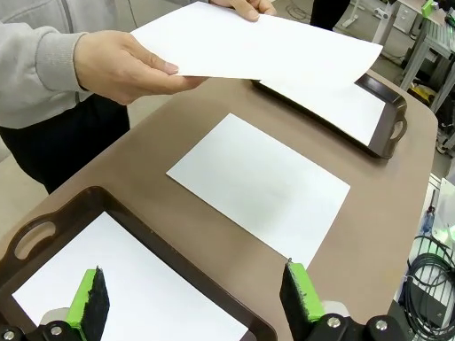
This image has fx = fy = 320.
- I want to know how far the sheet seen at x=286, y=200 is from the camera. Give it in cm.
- around 55.9cm
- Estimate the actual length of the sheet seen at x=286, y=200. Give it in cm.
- around 29.4cm
